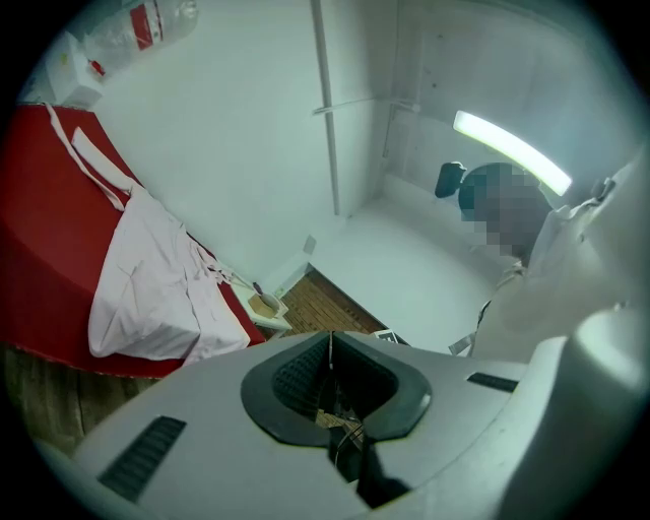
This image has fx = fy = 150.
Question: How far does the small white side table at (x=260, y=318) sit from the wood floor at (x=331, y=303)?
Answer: around 97 cm

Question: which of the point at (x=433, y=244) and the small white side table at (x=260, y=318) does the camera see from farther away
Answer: the point at (x=433, y=244)

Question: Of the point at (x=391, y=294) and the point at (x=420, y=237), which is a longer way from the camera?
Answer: the point at (x=420, y=237)

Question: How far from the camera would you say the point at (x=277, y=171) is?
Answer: around 106 cm

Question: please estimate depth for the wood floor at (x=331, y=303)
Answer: around 174 cm

